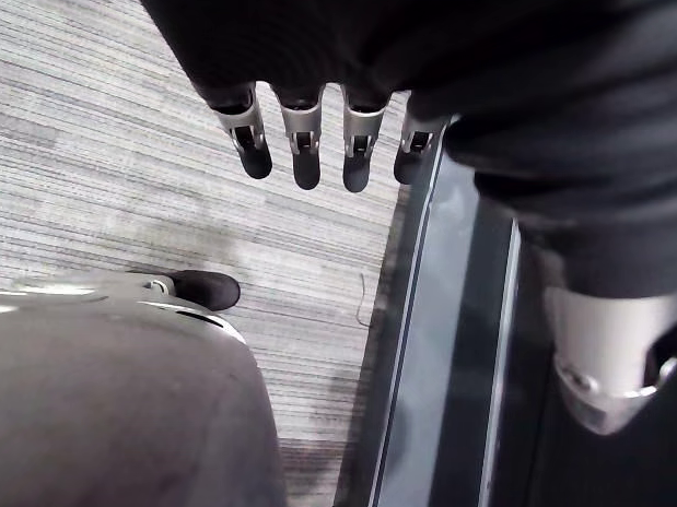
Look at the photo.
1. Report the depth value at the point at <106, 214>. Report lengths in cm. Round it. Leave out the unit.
53
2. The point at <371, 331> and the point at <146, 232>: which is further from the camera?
point at <371, 331>
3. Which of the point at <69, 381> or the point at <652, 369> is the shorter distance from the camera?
point at <652, 369>
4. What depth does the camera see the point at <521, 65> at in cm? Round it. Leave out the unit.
5
